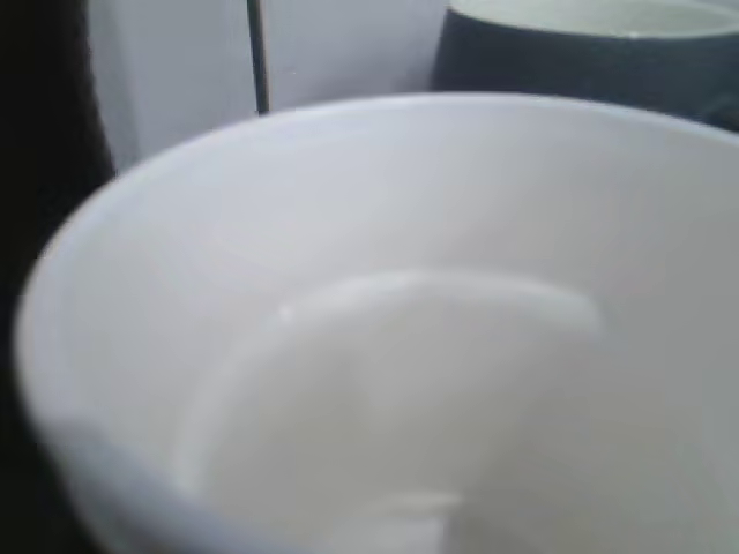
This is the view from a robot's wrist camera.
Distance of point column 278, row 50 from the lens? Roughly is fine.
Approximately 211mm
Depth estimate for point column 211, row 118, please. Roughly is fine.
Approximately 217mm
What's the length of the vector from point column 211, row 118 to point column 278, row 50? Roughly is fine.
Approximately 36mm
